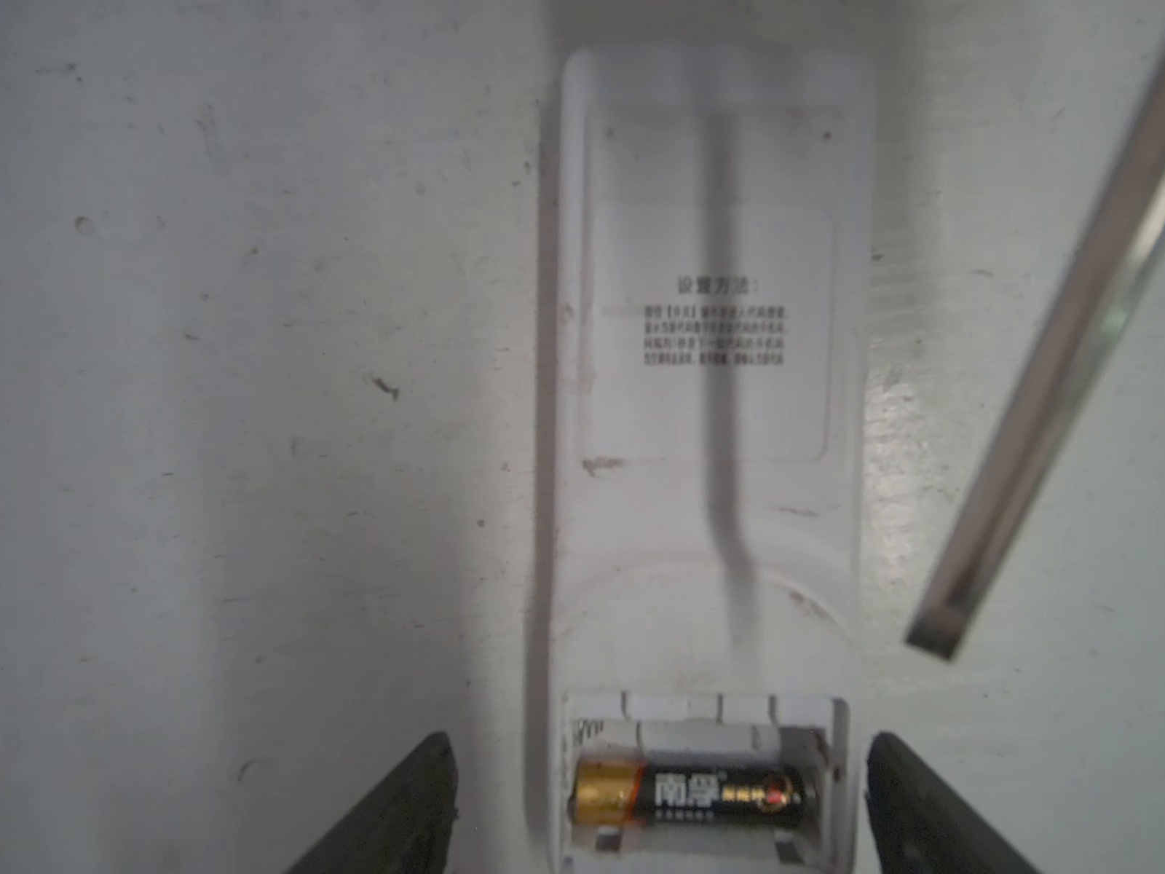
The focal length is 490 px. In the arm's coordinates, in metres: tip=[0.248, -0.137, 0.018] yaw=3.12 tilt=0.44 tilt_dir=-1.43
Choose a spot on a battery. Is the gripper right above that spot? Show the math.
Battery: pixel (625, 790)
Where the gripper would land: (646, 758)
Gap right in the picture ≈ -0.003 m
Gap up in the picture ≈ -0.001 m
Picture right, in the arm's axes = (cos(yaw), sin(yaw)) = (cos(3.12), sin(3.12)) = (-1.000, 0.022)
Picture up, in the arm's axes = (-sin(yaw), cos(yaw)) = (-0.022, -1.000)
Move = gap right × picture right + gap up × picture up = -0.003 × (-1.000, 0.022) + (-0.001) × (-0.022, -1.000) = (0.003, 0.001) m
Goal = tip + move = (0.248, -0.137) + (0.003, 0.001) = (0.251, -0.136) m
Length of the move = √(0.003² + 0.001²) = 0.003 m
Lined up (within 0.02 m)? 0.003 < 0.02, so yes
